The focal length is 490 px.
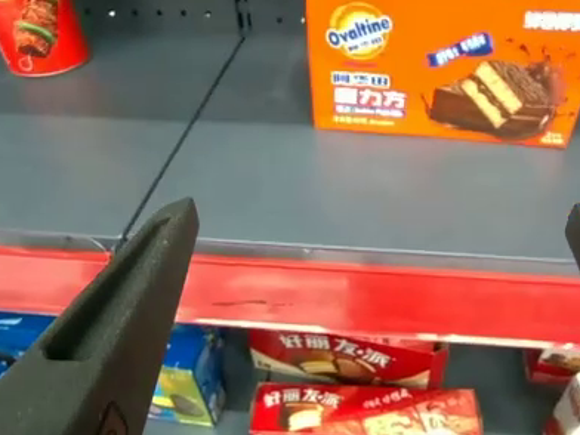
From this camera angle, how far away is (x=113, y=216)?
301mm

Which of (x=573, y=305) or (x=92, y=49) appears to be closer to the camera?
(x=573, y=305)

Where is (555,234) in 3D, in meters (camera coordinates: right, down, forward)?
(0.148, 0.009, 0.252)

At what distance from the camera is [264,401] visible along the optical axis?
0.503m

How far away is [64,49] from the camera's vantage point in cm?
42.4

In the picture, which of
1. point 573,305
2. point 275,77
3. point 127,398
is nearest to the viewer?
point 127,398

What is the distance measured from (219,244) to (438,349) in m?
0.339

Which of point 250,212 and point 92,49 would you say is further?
point 92,49

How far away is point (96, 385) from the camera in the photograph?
0.075 m

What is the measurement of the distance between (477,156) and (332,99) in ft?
0.340

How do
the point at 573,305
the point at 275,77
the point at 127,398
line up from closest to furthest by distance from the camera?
the point at 127,398, the point at 573,305, the point at 275,77

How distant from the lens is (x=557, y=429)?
1.616 ft

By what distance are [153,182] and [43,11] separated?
0.191m

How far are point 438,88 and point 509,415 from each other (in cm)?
42.9

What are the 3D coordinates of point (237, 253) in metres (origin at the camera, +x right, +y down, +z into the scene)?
(-0.028, 0.020, 0.273)

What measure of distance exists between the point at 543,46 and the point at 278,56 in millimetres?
216

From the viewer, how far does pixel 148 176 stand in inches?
12.75

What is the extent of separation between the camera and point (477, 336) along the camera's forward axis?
0.260 metres

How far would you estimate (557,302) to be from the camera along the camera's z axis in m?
0.237

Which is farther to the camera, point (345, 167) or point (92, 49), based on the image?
point (92, 49)

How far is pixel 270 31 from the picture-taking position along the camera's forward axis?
448 millimetres

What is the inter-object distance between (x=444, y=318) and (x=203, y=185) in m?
0.165

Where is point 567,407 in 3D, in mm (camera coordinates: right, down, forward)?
(297, 204, 477)
